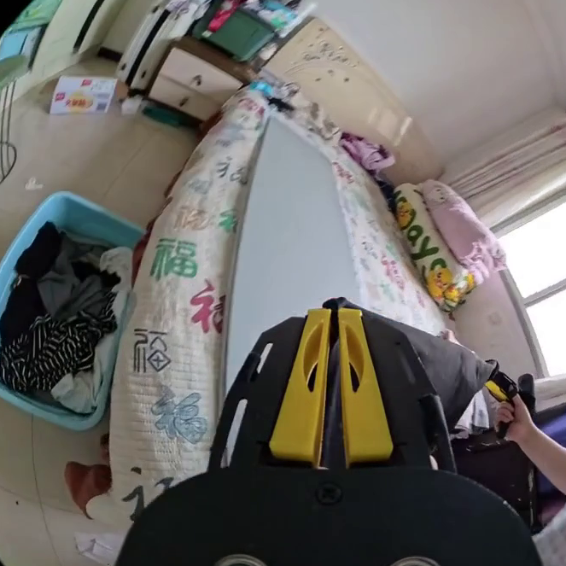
Operator: Give me the depth of the point at (510, 341). Answer in m.
Robot: 1.21 meters.
Operator: I want to know how far the point at (172, 358) is from the camera. Answer in m.
Robot: 0.37 meters.
Operator: Looking at this photo, is the point at (433, 320) or the point at (367, 96) farther from where the picture was taken?
Robot: The point at (367, 96).
Operator: Find the distance between the point at (510, 341) and the point at (172, 358). Answer in m.
Robot: 2.06 meters.
Operator: When you look at this picture and think about how far things are from the camera, which would you say is nearer, the point at (128, 350) or the point at (315, 125)?
Robot: The point at (128, 350).
Operator: distance camera the point at (367, 205)
Answer in m.
Robot: 1.42 meters.
